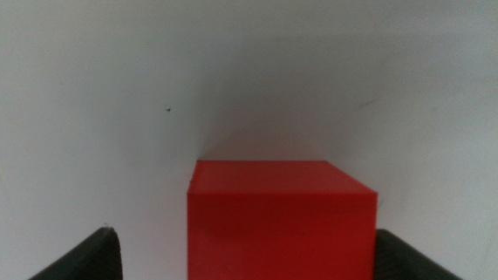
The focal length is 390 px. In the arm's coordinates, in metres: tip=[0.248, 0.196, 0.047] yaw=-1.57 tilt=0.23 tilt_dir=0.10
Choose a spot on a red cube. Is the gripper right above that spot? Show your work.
Red cube: pixel (279, 235)
Going straight down, the gripper lands at: (241, 261)
Offset right in the picture ≈ 0.010 m
Offset up in the picture ≈ 0.011 m
Picture right, in the arm's axes = (cos(yaw), sin(yaw)) = (cos(-1.57), sin(-1.57)) = (0.001, -1.000)
Picture up, in the arm's axes = (-sin(yaw), cos(yaw)) = (1.000, 0.001)
Move = offset right × picture right + offset up × picture up = 0.010 × (0.001, -1.000) + 0.011 × (1.000, 0.001) = (0.011, -0.010) m
Goal = tip + move = (0.248, 0.196) + (0.011, -0.010) = (0.259, 0.186) m
Length of the move = √(0.011² + (-0.010)²) = 0.015 m
Lined up (within 0.02 m)? 0.015 < 0.02, so yes
